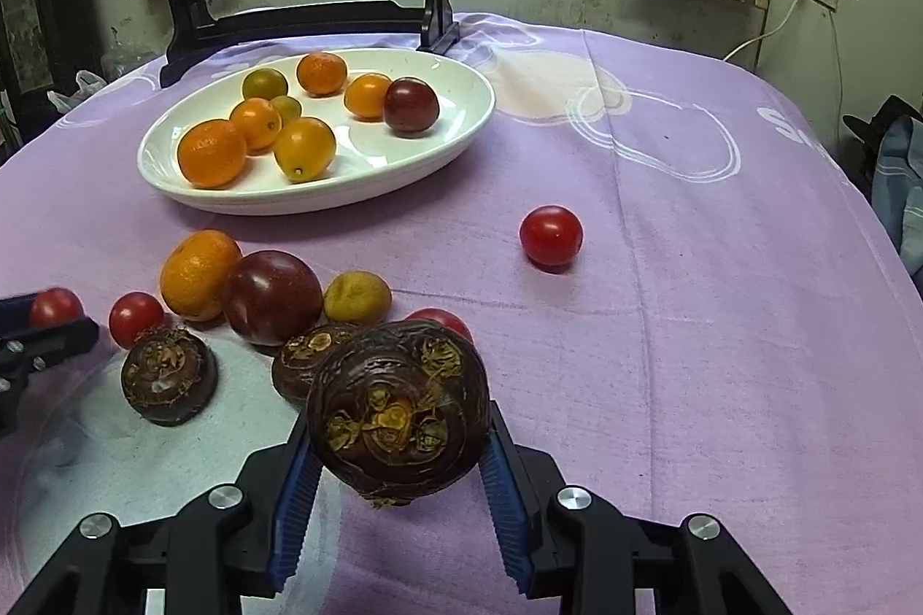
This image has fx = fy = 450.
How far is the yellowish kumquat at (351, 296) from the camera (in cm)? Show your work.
Physical span ≈ 2.8 cm
Edges: (324, 294), (392, 300)
Span in pixels = √((392 - 324)² + (300 - 294)²) = 68 px
Distance from the camera = focal length · physical span / span in pixels = 450 · 2.8 / 68 = 18.5 cm
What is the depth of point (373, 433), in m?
0.096
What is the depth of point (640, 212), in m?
0.230
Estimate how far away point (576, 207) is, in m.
0.239
